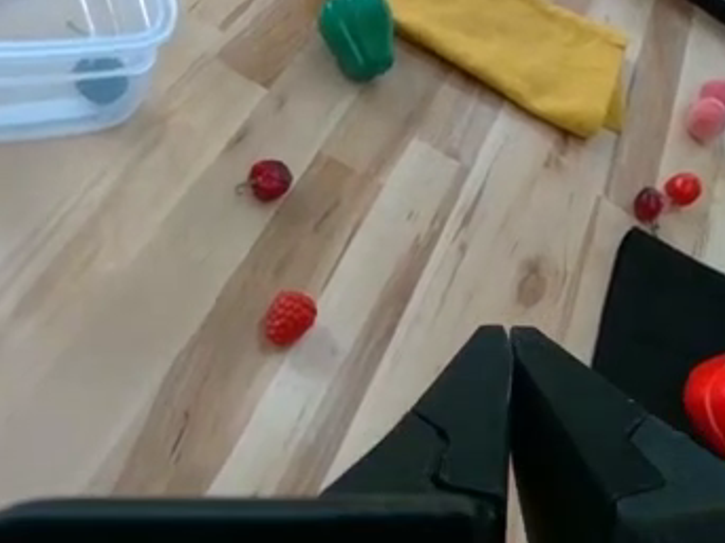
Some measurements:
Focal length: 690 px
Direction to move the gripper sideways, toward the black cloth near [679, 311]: right.
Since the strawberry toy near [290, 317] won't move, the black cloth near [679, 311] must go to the left in the image to meet it.
